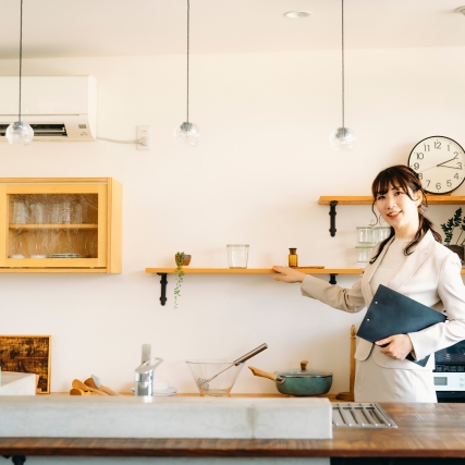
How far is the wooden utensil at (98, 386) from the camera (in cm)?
352.5
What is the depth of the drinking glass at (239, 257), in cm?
381.4
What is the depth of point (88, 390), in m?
3.49
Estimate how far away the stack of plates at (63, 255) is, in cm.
377.0
